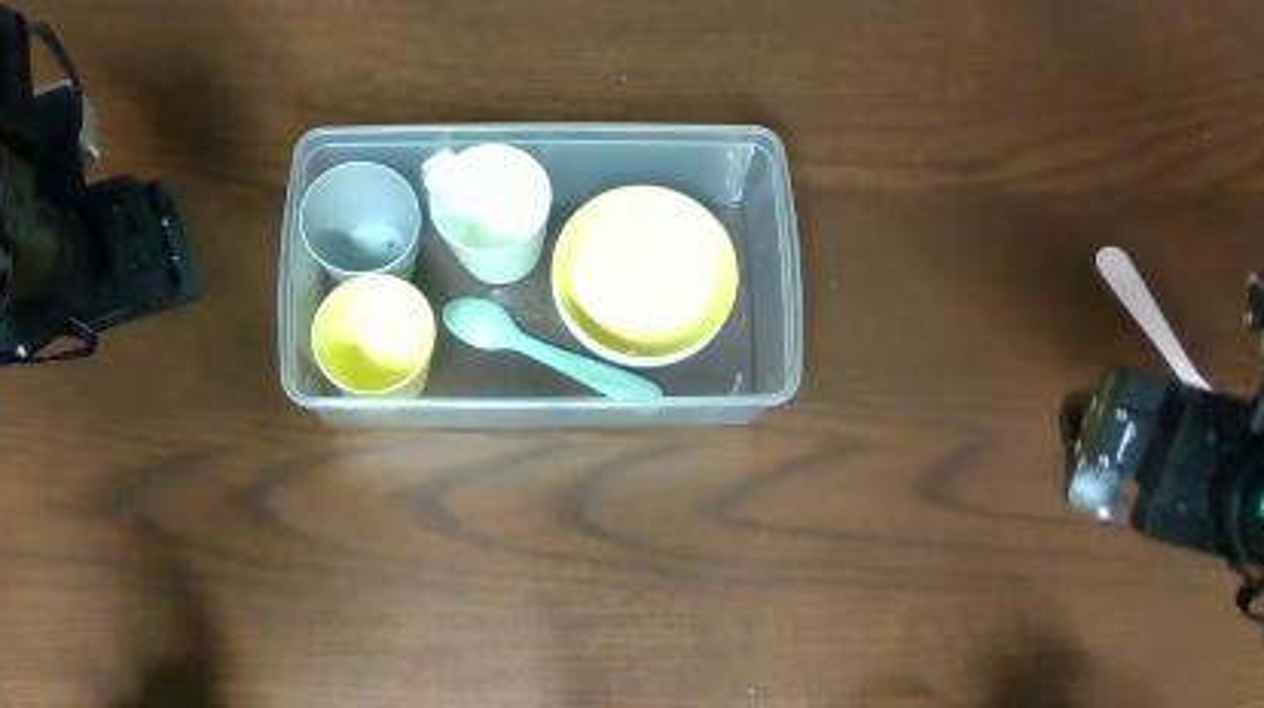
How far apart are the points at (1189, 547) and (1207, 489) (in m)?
0.026
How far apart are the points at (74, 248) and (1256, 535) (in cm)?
51.9
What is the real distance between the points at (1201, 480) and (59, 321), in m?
0.524
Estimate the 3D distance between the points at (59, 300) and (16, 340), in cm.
5.0
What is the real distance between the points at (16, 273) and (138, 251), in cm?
9.1
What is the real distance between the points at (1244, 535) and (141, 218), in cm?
51.1
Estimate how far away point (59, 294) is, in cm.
64.9
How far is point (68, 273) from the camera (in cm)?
64.5
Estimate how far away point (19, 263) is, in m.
0.600
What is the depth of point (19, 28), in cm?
62.0
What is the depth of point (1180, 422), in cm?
57.7
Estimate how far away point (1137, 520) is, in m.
0.587
